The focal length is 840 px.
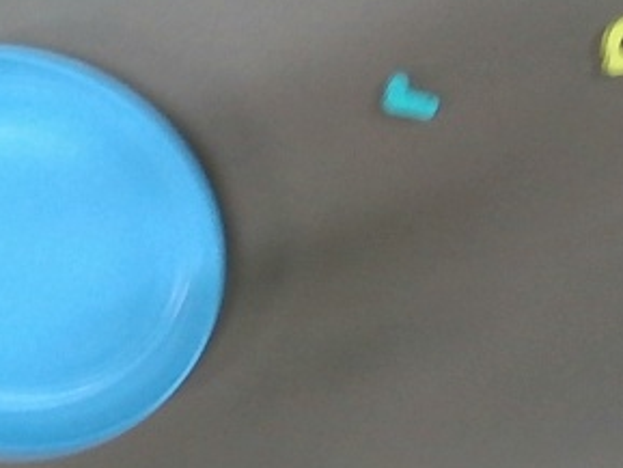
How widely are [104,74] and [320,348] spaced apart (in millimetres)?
175

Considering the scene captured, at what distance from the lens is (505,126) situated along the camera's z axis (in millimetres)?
416

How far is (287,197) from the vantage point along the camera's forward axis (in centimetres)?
41.3

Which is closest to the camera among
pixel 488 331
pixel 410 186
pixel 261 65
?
pixel 261 65

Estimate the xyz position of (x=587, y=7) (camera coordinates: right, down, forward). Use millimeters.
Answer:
(132, -108, 405)

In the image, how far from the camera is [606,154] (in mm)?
427

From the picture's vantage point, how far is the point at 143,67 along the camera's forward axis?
1.269 ft

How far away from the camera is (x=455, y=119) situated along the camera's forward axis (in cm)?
41.3

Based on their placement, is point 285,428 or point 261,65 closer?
point 261,65

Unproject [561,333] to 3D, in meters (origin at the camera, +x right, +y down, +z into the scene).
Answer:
(0.135, 0.054, 0.453)

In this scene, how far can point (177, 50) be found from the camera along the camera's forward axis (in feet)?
1.269

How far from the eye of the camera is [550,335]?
0.452m

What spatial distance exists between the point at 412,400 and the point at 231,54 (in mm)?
206

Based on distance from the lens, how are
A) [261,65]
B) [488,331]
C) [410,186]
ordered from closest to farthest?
[261,65], [410,186], [488,331]

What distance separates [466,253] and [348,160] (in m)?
0.080

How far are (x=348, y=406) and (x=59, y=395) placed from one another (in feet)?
0.495

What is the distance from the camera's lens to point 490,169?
0.421 m

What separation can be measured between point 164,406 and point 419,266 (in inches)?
5.98

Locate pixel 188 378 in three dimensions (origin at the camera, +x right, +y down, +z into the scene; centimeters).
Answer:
(-6.4, 7.6, 43.4)

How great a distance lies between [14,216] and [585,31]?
0.288 metres

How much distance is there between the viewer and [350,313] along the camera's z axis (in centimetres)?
43.4

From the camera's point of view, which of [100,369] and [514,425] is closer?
[100,369]

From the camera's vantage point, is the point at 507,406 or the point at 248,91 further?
the point at 507,406
